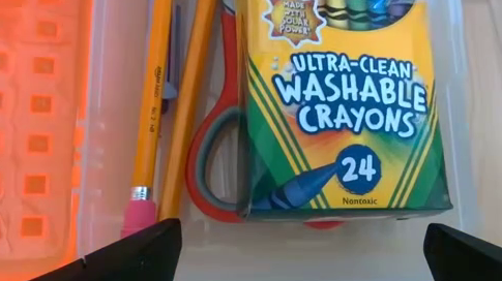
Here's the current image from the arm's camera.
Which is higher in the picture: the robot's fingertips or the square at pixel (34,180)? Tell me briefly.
The square at pixel (34,180) is higher in the picture.

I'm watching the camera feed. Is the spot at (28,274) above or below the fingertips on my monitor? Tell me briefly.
In the shot, the spot at (28,274) is below the fingertips.

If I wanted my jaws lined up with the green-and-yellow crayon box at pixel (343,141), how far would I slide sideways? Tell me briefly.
Approximately 0.5 inches right.

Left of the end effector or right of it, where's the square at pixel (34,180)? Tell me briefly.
Left, that's it.

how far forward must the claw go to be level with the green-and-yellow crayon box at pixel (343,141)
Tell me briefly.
Around 0.3 inches forward.

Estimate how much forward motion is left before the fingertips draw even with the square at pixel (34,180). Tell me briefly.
1.3 inches forward.

